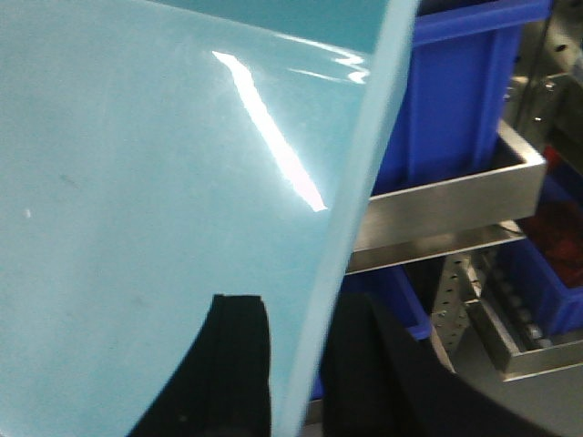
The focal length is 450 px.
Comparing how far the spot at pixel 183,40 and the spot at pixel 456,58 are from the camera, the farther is the spot at pixel 456,58.
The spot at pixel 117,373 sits 0.20 metres from the camera.
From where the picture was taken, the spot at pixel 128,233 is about 0.21 metres away.
